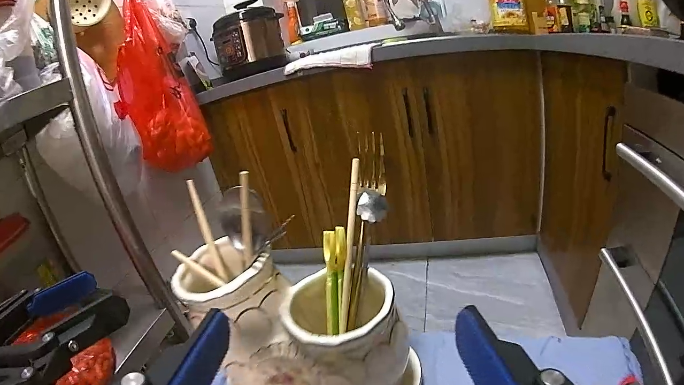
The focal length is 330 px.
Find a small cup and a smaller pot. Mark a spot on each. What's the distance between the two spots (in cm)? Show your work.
Small cup: at (353, 372), depth ≈ 20.2 cm
Smaller pot: at (246, 36), depth ≈ 101.1 cm
Offset across the image ≈ 85.4 cm
Depth offset = 101.1 - 20.2 = 80.9 cm
Distance = √(offset across the image² + depth offset²) = √(85.4² + 80.9²) = 117.6 cm
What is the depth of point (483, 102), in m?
0.88
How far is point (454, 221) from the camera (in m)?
1.11
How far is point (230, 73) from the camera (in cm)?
108.8
